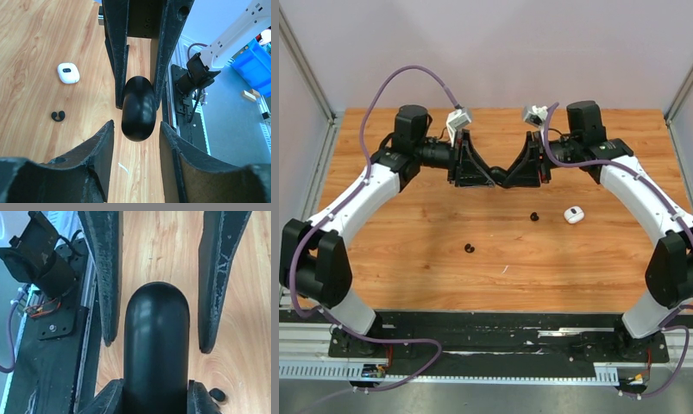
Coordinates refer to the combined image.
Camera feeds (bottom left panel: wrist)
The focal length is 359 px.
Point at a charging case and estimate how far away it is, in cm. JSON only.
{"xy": [156, 338], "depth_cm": 12.6}
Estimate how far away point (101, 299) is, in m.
0.143
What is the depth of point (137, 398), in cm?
12.5
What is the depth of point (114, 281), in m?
0.140
